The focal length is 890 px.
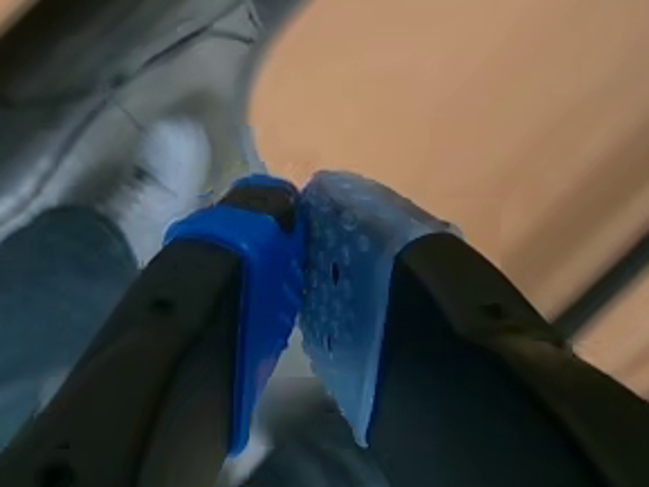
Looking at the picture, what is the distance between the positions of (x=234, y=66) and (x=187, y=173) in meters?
0.157

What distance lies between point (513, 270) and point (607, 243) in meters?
0.043

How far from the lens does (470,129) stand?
39.3cm

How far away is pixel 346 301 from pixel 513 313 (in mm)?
28

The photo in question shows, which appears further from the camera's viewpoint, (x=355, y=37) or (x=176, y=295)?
(x=355, y=37)

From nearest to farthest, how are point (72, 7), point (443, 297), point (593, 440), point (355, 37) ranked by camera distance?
point (593, 440)
point (443, 297)
point (355, 37)
point (72, 7)

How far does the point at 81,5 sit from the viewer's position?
542 mm

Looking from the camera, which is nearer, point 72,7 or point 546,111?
point 546,111

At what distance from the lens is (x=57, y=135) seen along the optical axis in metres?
1.128

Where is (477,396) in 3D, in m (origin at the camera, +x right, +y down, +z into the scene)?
(0.014, 0.014, 0.088)

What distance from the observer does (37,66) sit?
55.9cm

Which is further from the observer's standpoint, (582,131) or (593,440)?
(582,131)

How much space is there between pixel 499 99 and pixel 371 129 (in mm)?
56

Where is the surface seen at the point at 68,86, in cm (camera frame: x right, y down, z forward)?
(-19.3, -11.9, 64.5)

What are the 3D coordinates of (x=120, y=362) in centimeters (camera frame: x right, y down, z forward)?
(-1.9, 1.1, 8.0)

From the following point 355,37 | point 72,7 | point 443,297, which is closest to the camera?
point 443,297

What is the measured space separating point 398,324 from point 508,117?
303 mm

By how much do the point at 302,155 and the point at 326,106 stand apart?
2.4cm

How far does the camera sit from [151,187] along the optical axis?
3.468 ft

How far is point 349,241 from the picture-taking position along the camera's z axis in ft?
0.378

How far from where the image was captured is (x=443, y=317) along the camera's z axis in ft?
0.306

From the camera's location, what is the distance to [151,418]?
74mm

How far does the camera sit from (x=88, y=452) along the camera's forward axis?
70 millimetres
